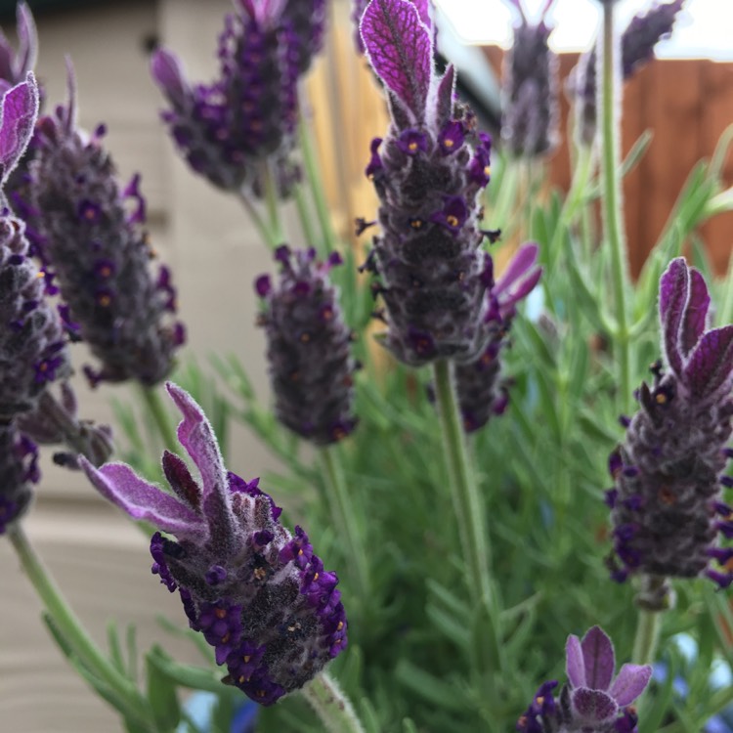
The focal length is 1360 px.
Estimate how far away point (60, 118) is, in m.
0.21
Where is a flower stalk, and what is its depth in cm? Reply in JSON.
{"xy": [464, 488], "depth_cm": 21.0}
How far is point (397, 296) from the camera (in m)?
0.18
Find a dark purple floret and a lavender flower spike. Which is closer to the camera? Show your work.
Dark purple floret: pixel (235, 566), depth ≈ 14.8 cm
Lavender flower spike: pixel (103, 253), depth ≈ 21.2 cm
Compare the depths: 14.8 < 21.2
Answer: dark purple floret
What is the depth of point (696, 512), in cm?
17.8
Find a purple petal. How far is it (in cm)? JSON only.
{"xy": [206, 464], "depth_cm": 14.0}
